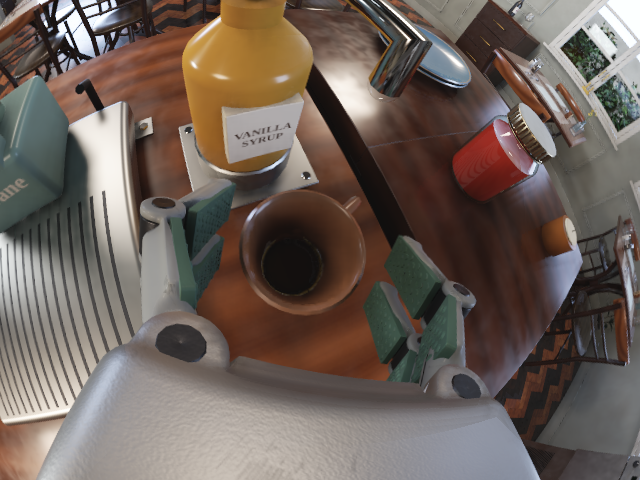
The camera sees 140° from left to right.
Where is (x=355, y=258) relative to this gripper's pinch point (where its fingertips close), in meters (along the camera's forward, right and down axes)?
(0.024, 0.028, 0.000)

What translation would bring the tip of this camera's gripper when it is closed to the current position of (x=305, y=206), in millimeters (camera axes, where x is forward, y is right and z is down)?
(33, -2, -31)

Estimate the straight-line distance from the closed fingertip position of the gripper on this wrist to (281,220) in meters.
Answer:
0.051

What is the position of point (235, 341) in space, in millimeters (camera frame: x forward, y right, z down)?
(172, -61, 73)

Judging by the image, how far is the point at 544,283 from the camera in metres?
0.280

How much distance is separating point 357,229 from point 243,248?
66mm

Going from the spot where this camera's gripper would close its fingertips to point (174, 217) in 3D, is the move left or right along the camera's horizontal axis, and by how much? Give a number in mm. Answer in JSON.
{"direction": "left", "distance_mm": 37}

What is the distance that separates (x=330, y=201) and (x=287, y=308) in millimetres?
67

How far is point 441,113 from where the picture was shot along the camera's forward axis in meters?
0.310

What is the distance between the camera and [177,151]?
0.201 meters

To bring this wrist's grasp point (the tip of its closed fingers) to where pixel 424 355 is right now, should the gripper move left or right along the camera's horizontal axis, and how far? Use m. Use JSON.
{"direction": "right", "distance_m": 0.039}

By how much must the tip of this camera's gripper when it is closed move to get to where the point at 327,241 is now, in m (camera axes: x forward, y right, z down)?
(0.052, 0.012, -0.010)

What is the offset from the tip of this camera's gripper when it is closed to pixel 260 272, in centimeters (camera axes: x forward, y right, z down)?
(4.1, -3.2, 1.1)

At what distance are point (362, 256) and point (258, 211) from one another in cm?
6.4

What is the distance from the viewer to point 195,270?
0.325 feet

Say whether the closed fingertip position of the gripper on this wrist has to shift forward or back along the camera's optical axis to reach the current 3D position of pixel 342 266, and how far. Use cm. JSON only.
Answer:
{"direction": "forward", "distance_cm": 3.6}

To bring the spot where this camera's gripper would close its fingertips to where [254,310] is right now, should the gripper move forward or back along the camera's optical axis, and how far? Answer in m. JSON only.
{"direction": "forward", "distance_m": 0.054}

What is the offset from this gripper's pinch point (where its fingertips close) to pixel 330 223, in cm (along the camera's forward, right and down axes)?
(3.9, 1.4, -2.1)

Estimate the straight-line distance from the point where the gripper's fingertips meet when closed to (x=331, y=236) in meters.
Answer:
0.050

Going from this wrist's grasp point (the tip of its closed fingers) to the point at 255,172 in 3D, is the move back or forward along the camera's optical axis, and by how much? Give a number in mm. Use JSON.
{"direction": "forward", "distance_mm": 53}
